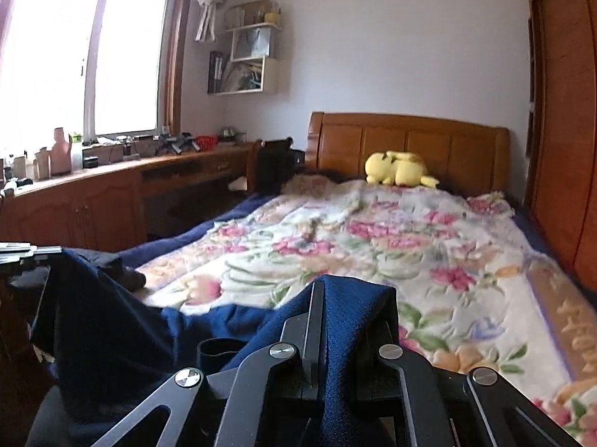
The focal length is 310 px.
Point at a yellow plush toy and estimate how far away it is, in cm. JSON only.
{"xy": [390, 168], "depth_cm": 183.1}
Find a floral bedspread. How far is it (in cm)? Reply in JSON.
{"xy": [480, 297], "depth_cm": 81.4}
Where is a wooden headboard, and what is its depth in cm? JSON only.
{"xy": [466, 155], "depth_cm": 187.6}
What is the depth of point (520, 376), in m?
0.493
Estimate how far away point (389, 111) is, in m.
2.037
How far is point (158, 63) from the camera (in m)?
1.701
